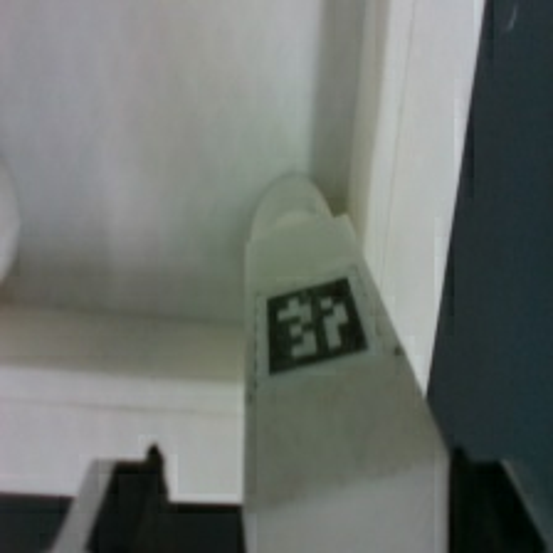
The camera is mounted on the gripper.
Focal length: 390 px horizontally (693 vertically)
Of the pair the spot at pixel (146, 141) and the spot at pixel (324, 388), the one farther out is the spot at pixel (146, 141).
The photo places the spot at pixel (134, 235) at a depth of 14.4 centimeters.
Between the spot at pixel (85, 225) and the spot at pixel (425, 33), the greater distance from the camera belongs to the spot at pixel (85, 225).
